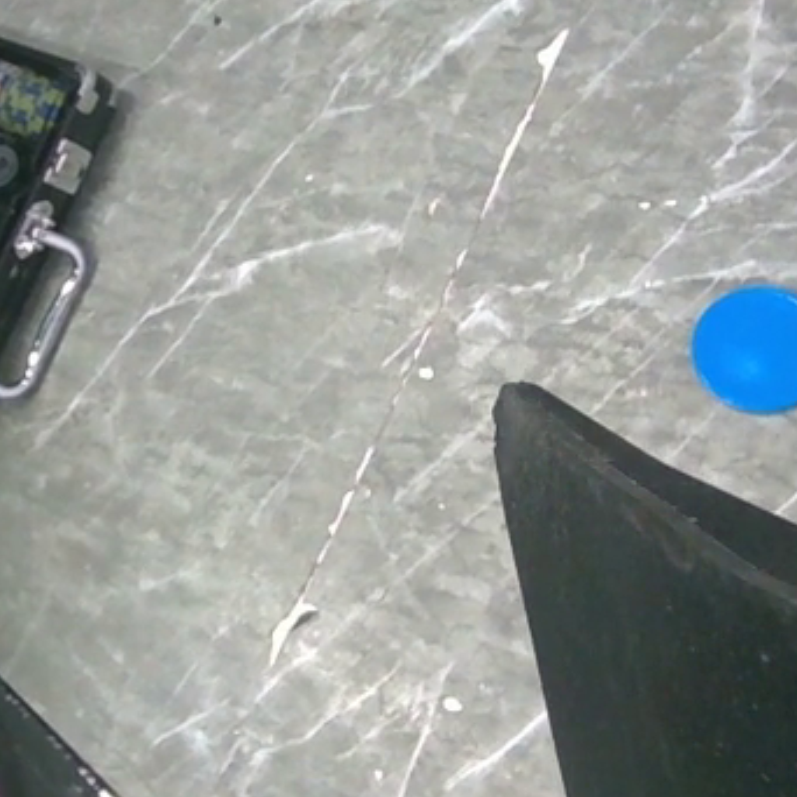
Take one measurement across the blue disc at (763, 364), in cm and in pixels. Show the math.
Actual span: about 4.9 cm
Opposite edges: (763, 287), (763, 413)
Span in pixels = 413 - 287 = 126 px
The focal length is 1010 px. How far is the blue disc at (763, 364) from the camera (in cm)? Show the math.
Depth = focal length * actual span / span in pixels = 1010 * 4.9 / 126 = 39.3 cm
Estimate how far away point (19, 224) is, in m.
0.598
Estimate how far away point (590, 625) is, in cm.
10.4
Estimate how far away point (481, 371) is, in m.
0.457
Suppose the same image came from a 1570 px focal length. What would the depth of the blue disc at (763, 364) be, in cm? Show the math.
Depth = focal length * actual span / span in pixels = 1570 * 4.9 / 126 = 61.1 cm
